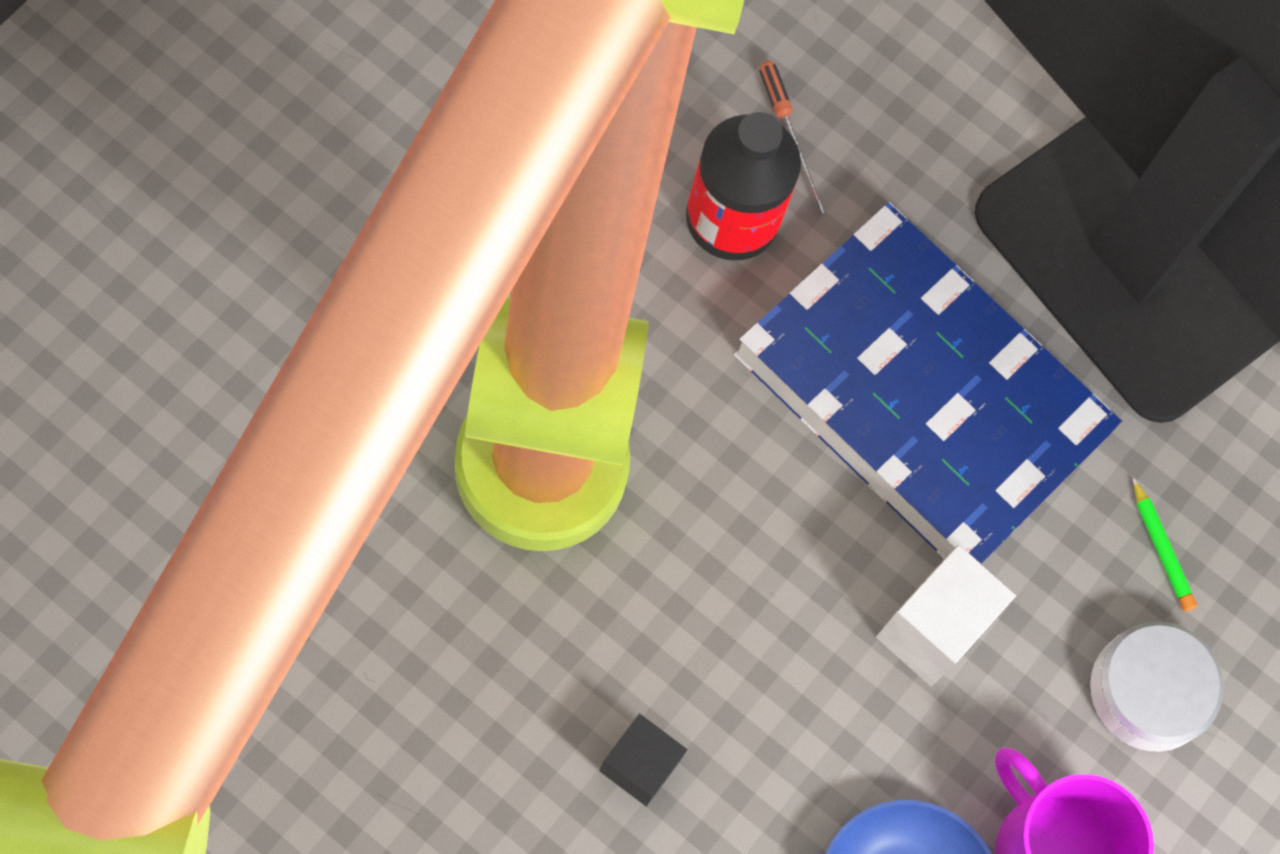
Prompt: In this image, is the pen located at [1164, 549] over 4 meters away from the camera? Format: JSON
Response: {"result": false}

Prompt: What is the distance between the mug located at [1069, 814] and the book located at [926, 387], measured point to point, in metres? Round it. Format: JSON
Response: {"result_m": 0.3}

Prompt: How far is the box located at [945, 615] from where the picture was taken, in metres? Round it. Format: JSON
Response: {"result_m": 1.5}

Prompt: If I'm looking through this camera, how far away is the mug located at [1069, 814], in metres? Round it. Format: JSON
Response: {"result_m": 1.5}

Prompt: how far away is the box located at [945, 615] from the pen located at [1164, 549]
(Unit: metres) Round it. Format: JSON
Response: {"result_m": 0.2}

